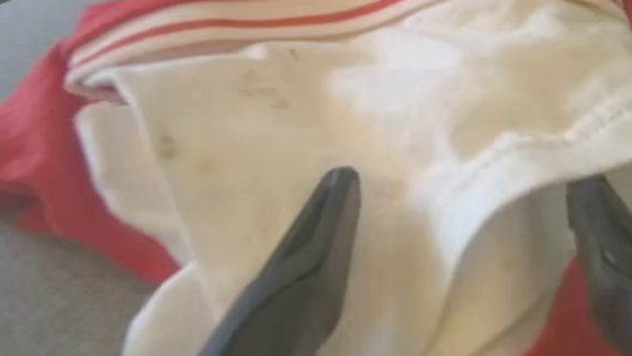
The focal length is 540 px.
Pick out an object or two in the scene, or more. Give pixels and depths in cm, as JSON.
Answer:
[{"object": "garment", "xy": [372, 78], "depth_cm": 12.8}, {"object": "white hem", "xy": [526, 155], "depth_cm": 9.5}]

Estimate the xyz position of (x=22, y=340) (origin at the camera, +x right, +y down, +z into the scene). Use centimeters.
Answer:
(-7.4, 4.2, 16.4)

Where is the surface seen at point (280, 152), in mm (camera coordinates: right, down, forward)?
(-7, -6, 119)

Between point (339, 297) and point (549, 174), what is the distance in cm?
4.2

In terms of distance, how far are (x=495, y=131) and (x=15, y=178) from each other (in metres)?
0.126

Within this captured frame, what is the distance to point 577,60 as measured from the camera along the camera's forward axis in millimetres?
111

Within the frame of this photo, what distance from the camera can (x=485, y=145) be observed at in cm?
10.2

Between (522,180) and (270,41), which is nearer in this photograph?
(522,180)

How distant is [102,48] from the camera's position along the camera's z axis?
6.28 inches

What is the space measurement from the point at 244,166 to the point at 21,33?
8.64 inches

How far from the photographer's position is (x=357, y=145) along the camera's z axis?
0.387ft

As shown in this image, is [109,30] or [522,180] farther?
[109,30]

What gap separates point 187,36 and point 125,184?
4.6 centimetres

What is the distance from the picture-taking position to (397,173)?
11.0 cm

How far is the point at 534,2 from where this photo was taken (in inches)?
4.90

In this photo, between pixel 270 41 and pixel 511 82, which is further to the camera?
pixel 270 41

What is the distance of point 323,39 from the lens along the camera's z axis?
14.5cm

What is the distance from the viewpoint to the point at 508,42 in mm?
117
